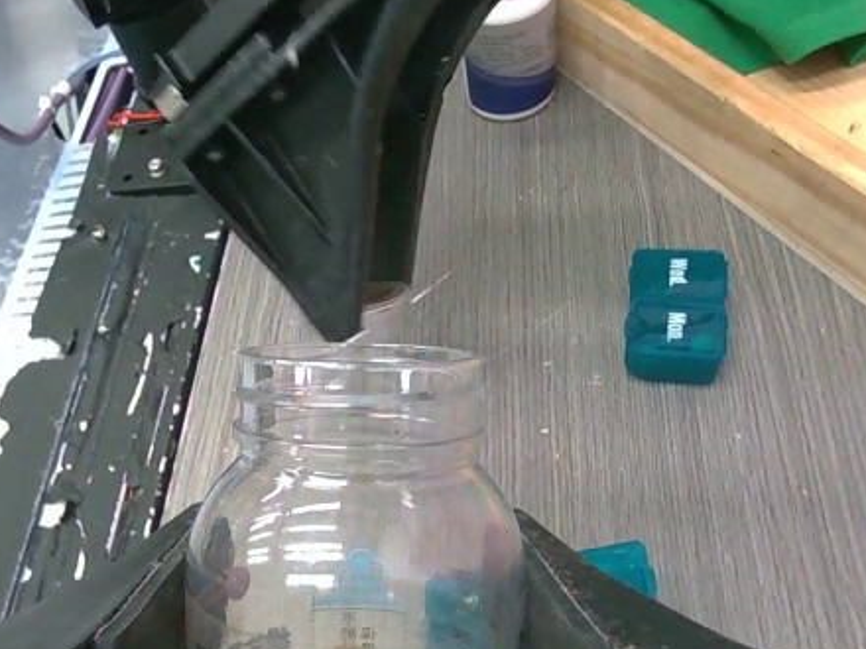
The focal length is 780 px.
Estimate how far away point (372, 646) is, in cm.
9.8
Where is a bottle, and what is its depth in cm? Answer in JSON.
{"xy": [353, 579], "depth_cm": 9.9}
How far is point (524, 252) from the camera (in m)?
0.39
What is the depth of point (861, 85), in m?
0.39
